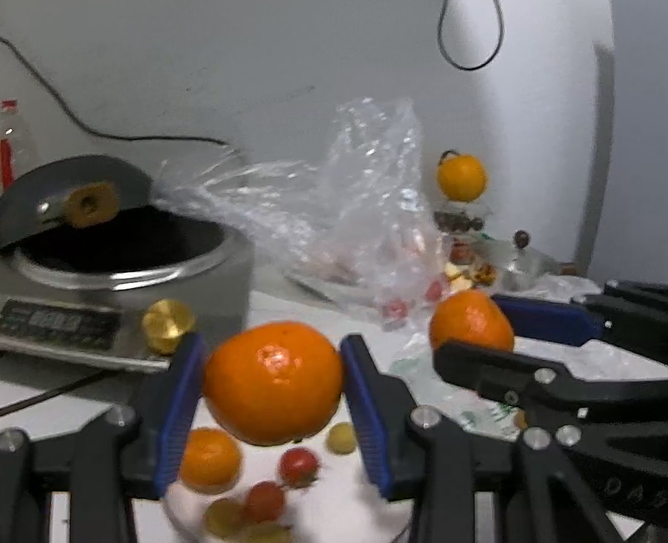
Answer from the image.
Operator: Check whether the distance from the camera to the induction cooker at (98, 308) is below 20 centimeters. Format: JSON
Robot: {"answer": false}
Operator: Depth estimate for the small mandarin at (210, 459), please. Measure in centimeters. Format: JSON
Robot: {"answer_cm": 20.2}
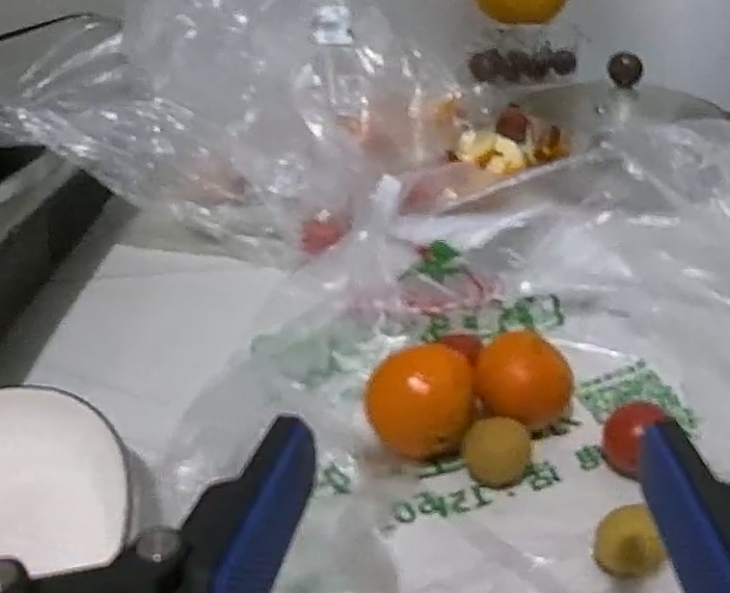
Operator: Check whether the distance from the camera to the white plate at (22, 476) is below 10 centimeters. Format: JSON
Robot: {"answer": false}
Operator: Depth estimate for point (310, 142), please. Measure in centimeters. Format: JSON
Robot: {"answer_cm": 36.1}
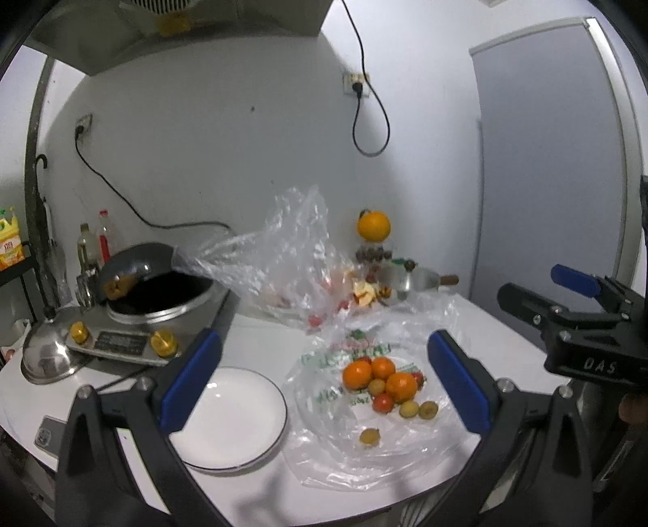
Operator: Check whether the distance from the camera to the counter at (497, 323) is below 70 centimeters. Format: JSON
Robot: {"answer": true}
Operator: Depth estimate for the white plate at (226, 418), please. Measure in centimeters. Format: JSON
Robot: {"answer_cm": 26.6}
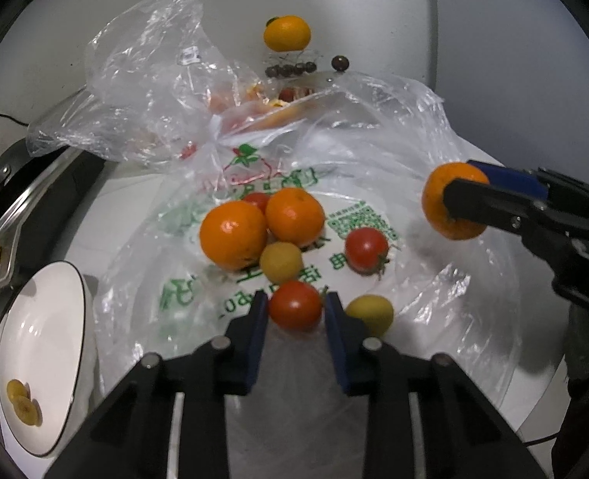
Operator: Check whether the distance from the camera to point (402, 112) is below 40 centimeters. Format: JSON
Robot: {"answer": true}
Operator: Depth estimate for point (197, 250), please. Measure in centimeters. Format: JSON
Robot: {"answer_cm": 16.6}
